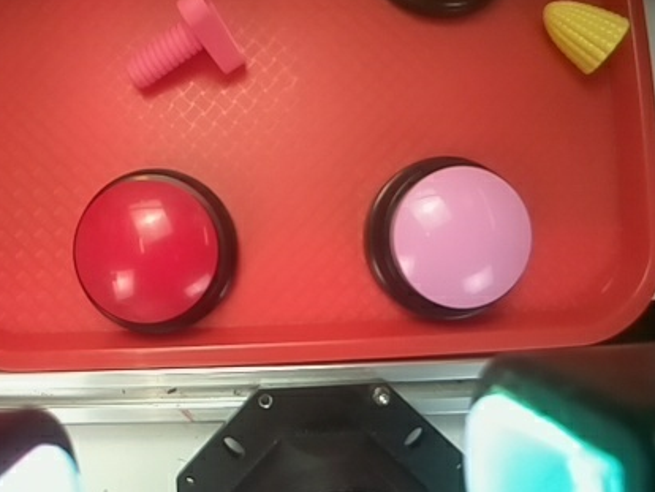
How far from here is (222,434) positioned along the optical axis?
26.4cm

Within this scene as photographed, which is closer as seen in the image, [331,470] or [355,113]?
[331,470]

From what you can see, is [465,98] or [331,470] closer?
[331,470]

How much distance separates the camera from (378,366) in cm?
28.4

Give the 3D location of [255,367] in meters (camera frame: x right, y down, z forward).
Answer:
(-0.038, 0.066, 0.278)

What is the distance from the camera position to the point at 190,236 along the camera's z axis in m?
0.248

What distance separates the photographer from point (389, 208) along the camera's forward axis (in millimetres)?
268

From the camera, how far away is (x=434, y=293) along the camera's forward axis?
0.258 m

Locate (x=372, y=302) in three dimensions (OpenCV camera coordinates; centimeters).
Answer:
(2.5, 3.1, 28.9)

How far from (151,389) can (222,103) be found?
16.1 centimetres

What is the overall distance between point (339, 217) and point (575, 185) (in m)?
0.137

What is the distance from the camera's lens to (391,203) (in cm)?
26.9

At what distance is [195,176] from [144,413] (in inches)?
5.20

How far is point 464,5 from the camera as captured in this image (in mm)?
294

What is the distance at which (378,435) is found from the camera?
26.6 centimetres

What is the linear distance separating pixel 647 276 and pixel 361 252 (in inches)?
6.29

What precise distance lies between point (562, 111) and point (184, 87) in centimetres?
21.5

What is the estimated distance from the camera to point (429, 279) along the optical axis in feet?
0.843

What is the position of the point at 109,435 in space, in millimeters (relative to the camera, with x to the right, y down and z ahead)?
(-117, 103, 271)

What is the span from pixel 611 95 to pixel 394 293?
0.176 meters
